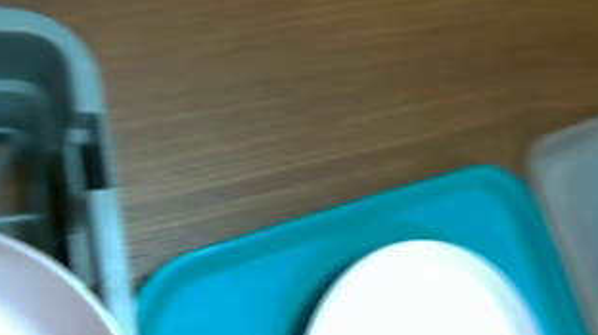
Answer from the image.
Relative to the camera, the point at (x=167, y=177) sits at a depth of 34.7 centimeters.
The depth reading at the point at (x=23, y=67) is 25.5 centimeters.
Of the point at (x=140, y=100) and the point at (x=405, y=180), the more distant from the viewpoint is the point at (x=405, y=180).
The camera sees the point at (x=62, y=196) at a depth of 26.8 centimeters.
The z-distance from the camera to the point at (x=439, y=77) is 45.9 centimeters.
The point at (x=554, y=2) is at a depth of 55.2 centimeters.
